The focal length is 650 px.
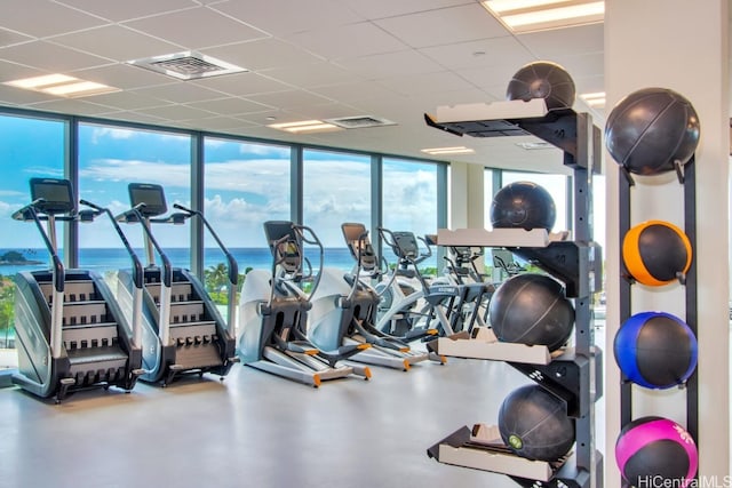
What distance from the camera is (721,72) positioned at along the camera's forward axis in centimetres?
297

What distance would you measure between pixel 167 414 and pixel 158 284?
1.87m

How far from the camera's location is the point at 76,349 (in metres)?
6.12

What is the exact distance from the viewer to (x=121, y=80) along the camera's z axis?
5930 mm

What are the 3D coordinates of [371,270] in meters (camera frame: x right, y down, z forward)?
(0.06, 0.33, 8.03)

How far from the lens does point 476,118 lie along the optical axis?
111 inches

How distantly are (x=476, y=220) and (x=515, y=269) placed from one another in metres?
2.37

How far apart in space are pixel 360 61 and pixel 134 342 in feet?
11.0

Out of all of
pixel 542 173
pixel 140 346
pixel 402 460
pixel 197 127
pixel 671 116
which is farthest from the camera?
pixel 542 173

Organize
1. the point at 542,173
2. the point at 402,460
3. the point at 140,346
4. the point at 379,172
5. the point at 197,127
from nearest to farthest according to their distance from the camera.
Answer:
the point at 402,460
the point at 140,346
the point at 197,127
the point at 379,172
the point at 542,173

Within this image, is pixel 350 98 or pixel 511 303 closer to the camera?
pixel 511 303

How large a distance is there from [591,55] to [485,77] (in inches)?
40.0

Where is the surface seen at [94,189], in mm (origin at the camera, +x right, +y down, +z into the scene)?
(-3329, -673, 7965)

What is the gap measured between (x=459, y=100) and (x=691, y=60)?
12.8 ft

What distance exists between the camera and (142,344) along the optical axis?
657 centimetres

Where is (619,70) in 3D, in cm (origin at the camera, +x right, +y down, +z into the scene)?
(125, -86, 320)

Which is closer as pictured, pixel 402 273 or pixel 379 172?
pixel 402 273

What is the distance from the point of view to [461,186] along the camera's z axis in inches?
484

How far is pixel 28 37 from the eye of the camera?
465 centimetres

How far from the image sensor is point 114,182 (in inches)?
330

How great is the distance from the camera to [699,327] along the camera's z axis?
298cm

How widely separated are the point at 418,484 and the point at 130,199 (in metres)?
4.15

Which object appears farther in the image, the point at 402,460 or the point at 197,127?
the point at 197,127
